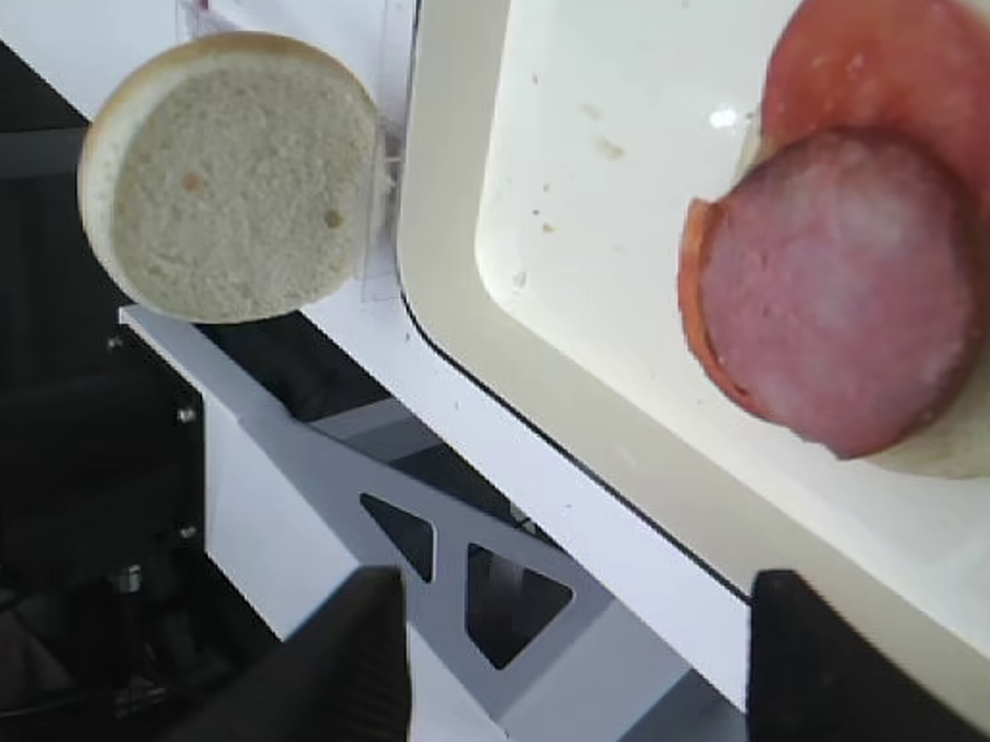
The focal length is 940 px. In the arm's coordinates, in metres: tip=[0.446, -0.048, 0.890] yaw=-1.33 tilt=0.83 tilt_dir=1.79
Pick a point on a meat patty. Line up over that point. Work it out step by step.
Meat patty: pixel (842, 295)
Where the gripper would land: (960, 429)
Gap right in the image: about -0.014 m
Gap up in the image: about 0.028 m
Image right, in the arm's axes = (cos(yaw), sin(yaw)) = (cos(-1.33), sin(-1.33)) = (0.238, -0.971)
Image up, in the arm's axes = (-sin(yaw), cos(yaw)) = (0.971, 0.238)
Move = gap right * image right + gap up * image up = -0.014 * (0.238, -0.971) + 0.028 * (0.971, 0.238) = (0.024, 0.020) m
Target = tip + move = (0.446, -0.048) + (0.024, 0.020) = (0.470, -0.028) m
Distance to move = sqrt(0.024^2 + 0.020^2) = 0.031 m
Lined up before the move (within 0.02 m)? 0.031 >= 0.02, so no
